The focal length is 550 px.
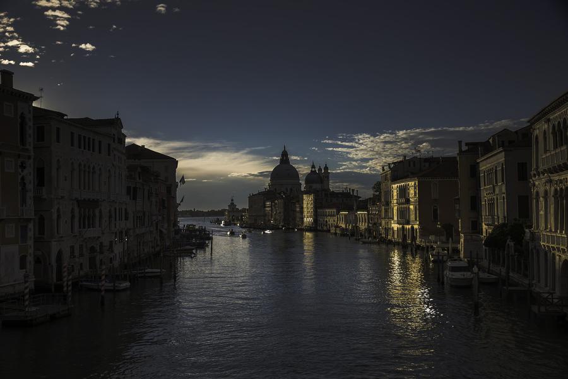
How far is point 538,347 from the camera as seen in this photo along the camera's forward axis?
19781 mm

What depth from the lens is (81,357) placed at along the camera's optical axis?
19328mm

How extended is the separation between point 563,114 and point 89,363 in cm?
2077

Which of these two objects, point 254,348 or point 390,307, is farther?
point 390,307

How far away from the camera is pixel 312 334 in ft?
74.8

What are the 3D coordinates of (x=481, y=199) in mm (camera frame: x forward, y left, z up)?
(44938, -16044, -793)

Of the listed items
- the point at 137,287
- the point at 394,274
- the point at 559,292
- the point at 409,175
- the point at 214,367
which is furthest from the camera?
the point at 409,175

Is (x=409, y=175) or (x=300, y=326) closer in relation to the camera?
(x=300, y=326)

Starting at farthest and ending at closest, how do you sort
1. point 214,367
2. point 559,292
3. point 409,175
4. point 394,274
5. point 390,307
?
point 409,175
point 394,274
point 390,307
point 559,292
point 214,367

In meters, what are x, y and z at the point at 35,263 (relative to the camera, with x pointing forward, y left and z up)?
(31.19, 14.01, -4.14)

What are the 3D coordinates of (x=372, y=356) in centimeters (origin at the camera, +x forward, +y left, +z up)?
(1966, -312, -592)

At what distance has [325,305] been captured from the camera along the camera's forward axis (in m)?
29.6

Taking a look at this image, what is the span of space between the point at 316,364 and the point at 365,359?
180 centimetres

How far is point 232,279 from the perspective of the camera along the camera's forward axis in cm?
4106

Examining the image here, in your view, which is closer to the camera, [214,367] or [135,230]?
[214,367]

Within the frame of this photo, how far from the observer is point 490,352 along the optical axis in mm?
19781

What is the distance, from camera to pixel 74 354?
1964cm

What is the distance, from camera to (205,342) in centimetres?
2172

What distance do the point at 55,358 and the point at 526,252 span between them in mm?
25061

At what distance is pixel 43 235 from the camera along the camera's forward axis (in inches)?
1227

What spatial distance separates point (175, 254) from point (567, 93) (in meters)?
42.2

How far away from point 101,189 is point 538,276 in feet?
92.3

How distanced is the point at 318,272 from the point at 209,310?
62.6ft
